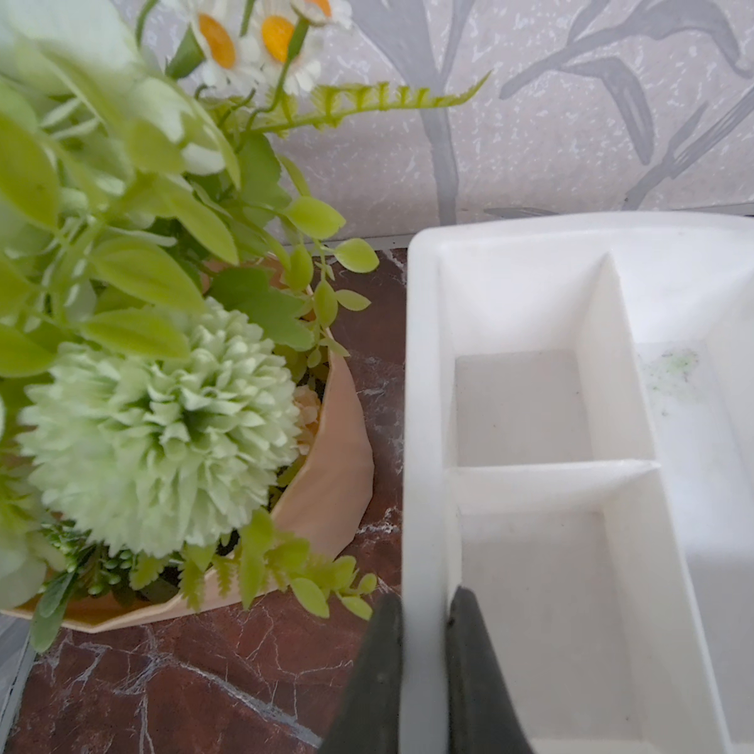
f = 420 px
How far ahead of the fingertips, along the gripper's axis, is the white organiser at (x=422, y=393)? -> approx. 31 millimeters
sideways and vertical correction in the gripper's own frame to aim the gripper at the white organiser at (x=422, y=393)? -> left 2 millimeters, then up 36 millimeters
